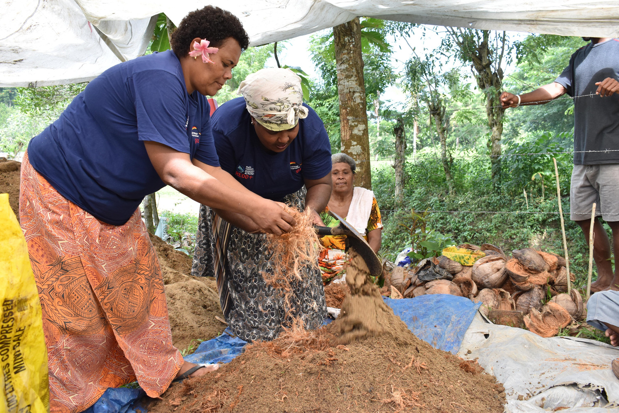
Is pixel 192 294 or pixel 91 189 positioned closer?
pixel 91 189

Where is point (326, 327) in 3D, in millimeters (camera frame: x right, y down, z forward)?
(85, 619, 2102)

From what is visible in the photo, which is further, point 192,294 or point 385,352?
point 192,294

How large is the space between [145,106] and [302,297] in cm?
142

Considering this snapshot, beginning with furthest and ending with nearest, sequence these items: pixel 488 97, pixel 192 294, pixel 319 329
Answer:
1. pixel 488 97
2. pixel 192 294
3. pixel 319 329

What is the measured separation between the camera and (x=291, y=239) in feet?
6.06

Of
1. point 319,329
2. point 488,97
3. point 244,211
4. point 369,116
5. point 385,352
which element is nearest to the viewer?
point 244,211

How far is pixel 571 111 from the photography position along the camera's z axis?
320 inches

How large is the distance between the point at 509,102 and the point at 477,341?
1892 millimetres

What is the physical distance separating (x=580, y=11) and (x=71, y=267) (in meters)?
3.26

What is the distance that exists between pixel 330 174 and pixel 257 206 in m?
1.08

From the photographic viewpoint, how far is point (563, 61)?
1306cm

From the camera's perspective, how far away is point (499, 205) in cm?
709

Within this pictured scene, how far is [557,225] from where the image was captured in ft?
20.6

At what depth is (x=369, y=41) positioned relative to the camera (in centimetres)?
543

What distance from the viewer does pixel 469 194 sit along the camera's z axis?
7785mm

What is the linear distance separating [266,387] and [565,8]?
9.62 feet

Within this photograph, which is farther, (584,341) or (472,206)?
(472,206)

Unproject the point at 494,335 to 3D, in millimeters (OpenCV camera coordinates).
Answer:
(1080, 750, 2400)

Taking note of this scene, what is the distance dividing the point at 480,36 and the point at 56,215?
7708 mm

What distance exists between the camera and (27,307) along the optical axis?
3.68 feet

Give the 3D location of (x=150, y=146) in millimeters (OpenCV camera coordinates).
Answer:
(-575, -217, 1490)

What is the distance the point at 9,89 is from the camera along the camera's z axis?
95.3ft
